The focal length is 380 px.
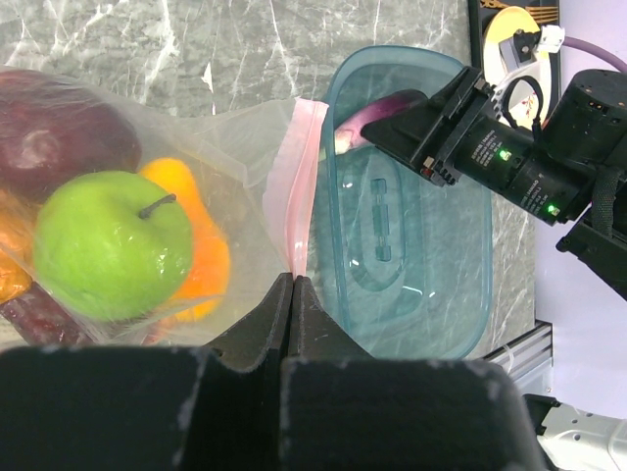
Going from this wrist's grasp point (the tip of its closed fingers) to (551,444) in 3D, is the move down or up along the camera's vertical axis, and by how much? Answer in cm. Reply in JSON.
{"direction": "down", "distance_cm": 23.8}

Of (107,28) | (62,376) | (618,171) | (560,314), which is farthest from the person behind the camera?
(560,314)

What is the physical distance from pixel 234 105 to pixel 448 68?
0.234m

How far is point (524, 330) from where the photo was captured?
2.363 ft

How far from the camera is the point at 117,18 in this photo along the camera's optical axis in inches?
12.31

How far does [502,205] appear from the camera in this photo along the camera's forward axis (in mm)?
645

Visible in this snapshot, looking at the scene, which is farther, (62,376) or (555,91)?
(555,91)

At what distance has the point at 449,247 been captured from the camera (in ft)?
1.875

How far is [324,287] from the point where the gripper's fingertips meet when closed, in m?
0.305

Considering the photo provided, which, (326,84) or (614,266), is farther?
(326,84)

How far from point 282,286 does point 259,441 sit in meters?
0.068

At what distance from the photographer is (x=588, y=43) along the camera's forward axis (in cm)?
62.1

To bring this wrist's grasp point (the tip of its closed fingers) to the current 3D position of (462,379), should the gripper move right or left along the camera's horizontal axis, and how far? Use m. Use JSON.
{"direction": "right", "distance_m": 0.019}

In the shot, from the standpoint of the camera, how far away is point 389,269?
19.89 inches

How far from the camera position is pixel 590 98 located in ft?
0.865

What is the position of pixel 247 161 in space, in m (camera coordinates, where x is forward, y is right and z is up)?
(0.375, -0.063, 0.075)

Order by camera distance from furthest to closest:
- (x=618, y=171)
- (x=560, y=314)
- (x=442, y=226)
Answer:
1. (x=560, y=314)
2. (x=442, y=226)
3. (x=618, y=171)

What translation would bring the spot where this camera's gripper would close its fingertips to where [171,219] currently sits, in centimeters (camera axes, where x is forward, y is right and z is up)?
(7.2, -7.5, 2.8)

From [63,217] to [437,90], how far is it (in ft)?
1.318

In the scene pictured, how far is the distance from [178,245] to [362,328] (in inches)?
12.84

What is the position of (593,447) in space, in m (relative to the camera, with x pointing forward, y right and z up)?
(0.437, 0.323, -0.241)

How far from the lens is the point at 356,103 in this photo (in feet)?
1.385

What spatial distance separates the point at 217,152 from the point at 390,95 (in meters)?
0.198

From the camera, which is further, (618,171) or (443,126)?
(443,126)

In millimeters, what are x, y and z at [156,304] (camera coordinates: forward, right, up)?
(207, -84, -36)

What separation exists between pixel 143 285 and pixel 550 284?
79.7cm

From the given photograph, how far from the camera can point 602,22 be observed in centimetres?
62.1
